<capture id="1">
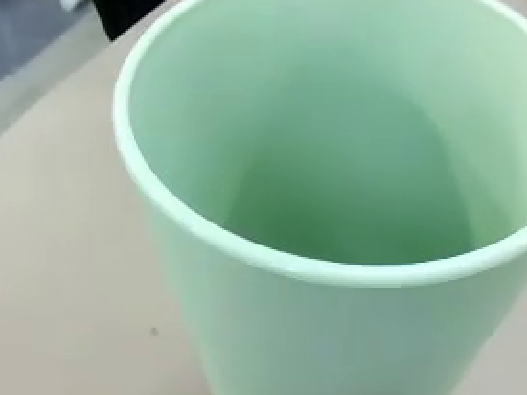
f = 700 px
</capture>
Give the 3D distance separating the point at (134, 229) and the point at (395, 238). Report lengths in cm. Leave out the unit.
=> 14.1
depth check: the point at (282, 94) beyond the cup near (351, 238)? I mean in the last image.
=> No.
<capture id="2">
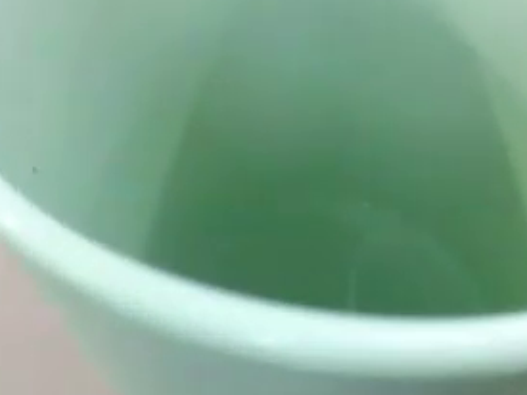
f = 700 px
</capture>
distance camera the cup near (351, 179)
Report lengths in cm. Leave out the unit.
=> 14.4
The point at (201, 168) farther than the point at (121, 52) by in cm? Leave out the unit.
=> 2.8
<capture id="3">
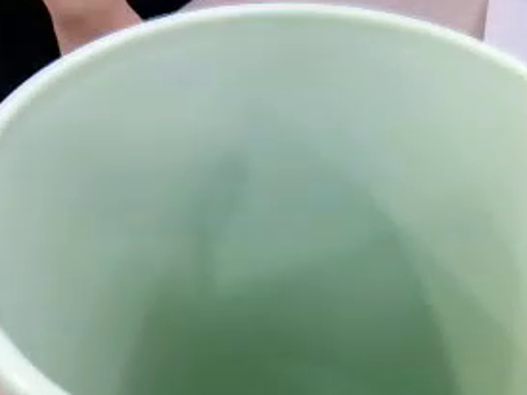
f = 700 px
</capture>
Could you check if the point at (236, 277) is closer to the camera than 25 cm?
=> Yes.
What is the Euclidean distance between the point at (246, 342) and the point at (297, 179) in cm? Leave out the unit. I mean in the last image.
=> 4.0
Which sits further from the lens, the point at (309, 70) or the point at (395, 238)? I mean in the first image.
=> point at (395, 238)
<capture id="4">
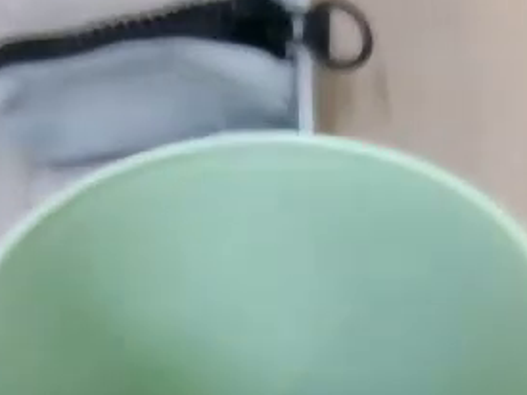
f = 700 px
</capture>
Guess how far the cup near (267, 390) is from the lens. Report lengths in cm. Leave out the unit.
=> 14.1
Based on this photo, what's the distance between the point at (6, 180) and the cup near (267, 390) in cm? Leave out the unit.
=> 33.0
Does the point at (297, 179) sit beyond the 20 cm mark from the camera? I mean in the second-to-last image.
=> No.
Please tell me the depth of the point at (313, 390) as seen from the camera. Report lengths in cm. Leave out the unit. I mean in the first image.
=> 13.1
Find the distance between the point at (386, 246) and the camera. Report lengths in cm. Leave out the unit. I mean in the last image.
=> 11.9
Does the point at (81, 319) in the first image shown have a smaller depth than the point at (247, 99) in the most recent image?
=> Yes.
